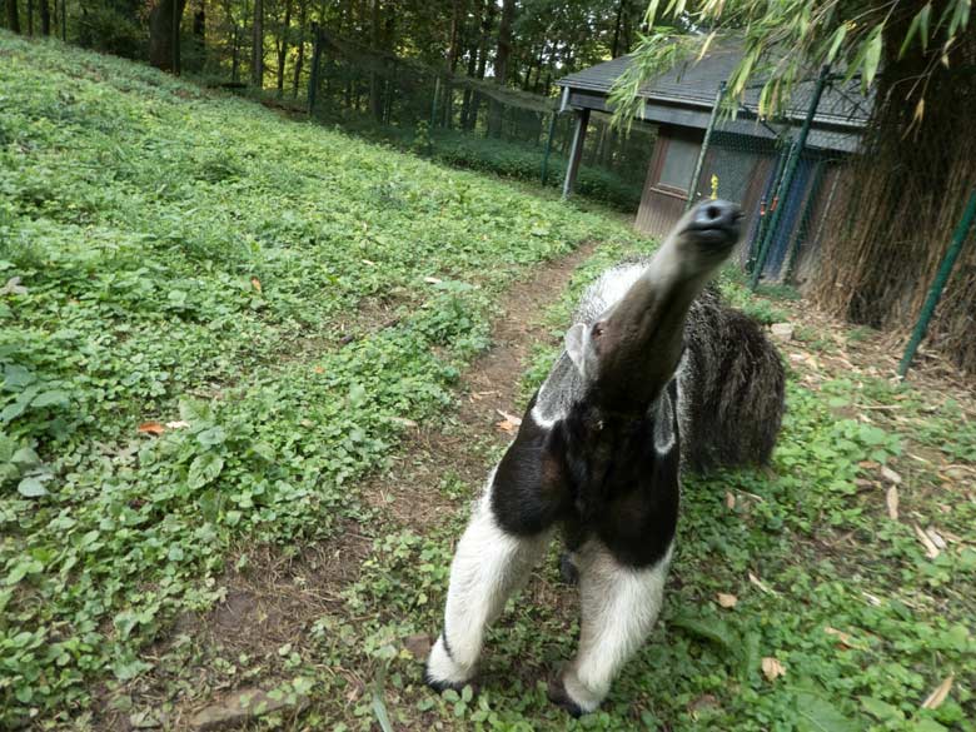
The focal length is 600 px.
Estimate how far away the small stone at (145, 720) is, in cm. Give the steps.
Edge pixels: (129, 720), (165, 717)
Physical size ~ 10.9 cm
Size in pixels = sqrt((165 - 129)**2 + (720 - 717)**2) = 36 px
Distance from the camera = focal length * physical size / size in pixels = 600 * 10.9 / 36 = 181.7 cm
